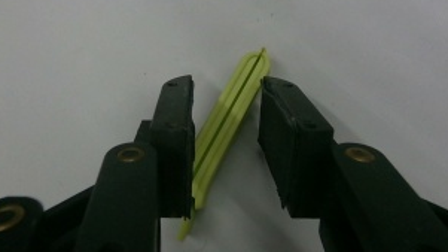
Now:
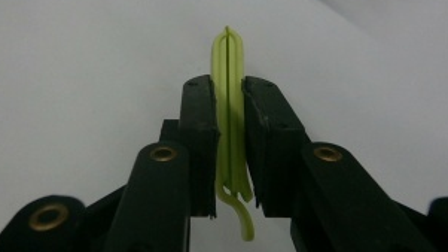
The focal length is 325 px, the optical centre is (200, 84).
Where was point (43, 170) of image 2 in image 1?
[96, 144]
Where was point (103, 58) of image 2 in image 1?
[153, 8]
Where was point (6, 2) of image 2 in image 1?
out of view
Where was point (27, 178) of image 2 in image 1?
[78, 152]
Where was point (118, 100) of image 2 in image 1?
[176, 58]
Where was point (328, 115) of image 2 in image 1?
out of view
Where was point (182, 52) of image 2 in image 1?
out of view
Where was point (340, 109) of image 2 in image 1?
out of view
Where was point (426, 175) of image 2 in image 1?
out of view
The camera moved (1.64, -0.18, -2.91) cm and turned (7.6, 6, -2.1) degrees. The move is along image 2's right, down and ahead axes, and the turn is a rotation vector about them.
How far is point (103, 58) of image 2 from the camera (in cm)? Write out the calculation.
Same point in image 1: (153, 8)
Lens distortion: small
Corrected for the turn = (153, 8) rotated by (-7.6, -6, 2.1) degrees = (121, 49)
Parallax in x = 121 − 103 = 18 px
Pixels from centre = 121 − 200 = -79 px
Depth = (focal length × move right − pixels from centre × move ahead) ÷ parallax = (325 × 1.64 − (-79) × (-2.91)) ÷ 18 = (533 − 229.89) ÷ 18 = 303.11 ÷ 18 = 16.8 cm
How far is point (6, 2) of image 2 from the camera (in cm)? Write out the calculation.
Same point in image 1: out of view, so can't triangulate
Depth ≈ 17.7 cm
